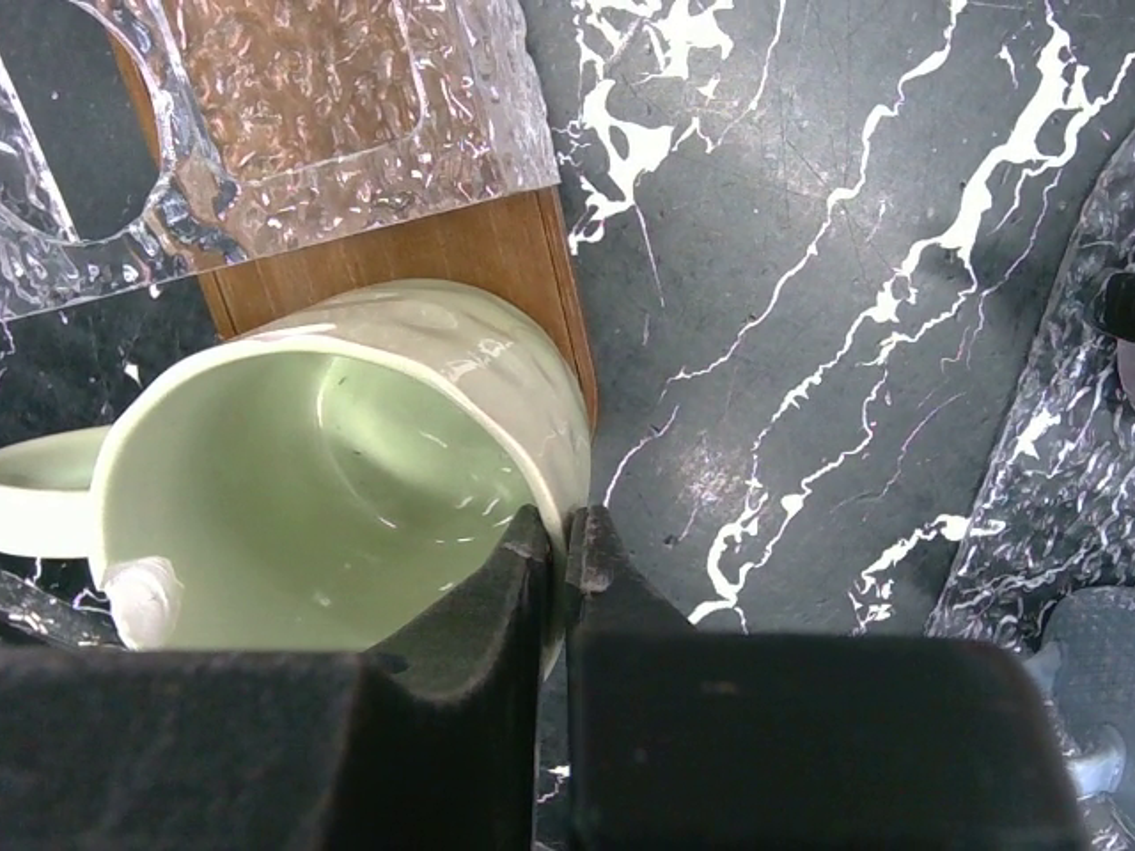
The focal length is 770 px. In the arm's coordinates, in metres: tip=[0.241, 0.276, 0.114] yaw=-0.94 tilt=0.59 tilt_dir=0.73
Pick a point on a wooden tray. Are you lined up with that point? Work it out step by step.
Wooden tray: at (467, 247)
Where the gripper would land: (585, 427)
Error right in the image ~ -0.031 m
Error up in the image ~ 0.049 m
Image right, in the arm's axes = (cos(yaw), sin(yaw)) = (cos(-0.94), sin(-0.94)) = (0.590, -0.808)
Image up, in the arm's axes = (-sin(yaw), cos(yaw)) = (0.808, 0.590)
Move = error right * image right + error up * image up = -0.031 * (0.590, -0.808) + 0.049 * (0.808, 0.590) = (0.021, 0.054) m
New position = tip + move = (0.241, 0.276) + (0.021, 0.054) = (0.262, 0.330) m
Distance to move = sqrt(0.021**2 + 0.054**2) = 0.058 m
Lined up (within 0.02 m)? 0.058 >= 0.02, so no
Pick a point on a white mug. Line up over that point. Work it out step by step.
White mug: at (300, 488)
Where the gripper would land: (585, 427)
Error right in the image ~ -0.068 m
Error up in the image ~ -0.008 m
Image right, in the arm's axes = (cos(yaw), sin(yaw)) = (cos(-0.94), sin(-0.94)) = (0.590, -0.808)
Image up, in the arm's axes = (-sin(yaw), cos(yaw)) = (0.808, 0.590)
Move = error right * image right + error up * image up = -0.068 * (0.590, -0.808) + (-0.008) * (0.808, 0.590) = (-0.047, 0.050) m
New position = tip + move = (0.241, 0.276) + (-0.047, 0.050) = (0.194, 0.326) m
Distance to move = sqrt((-0.047)**2 + 0.050**2) = 0.069 m
Lined up already (within 0.02 m)? 0.069 >= 0.02, so no
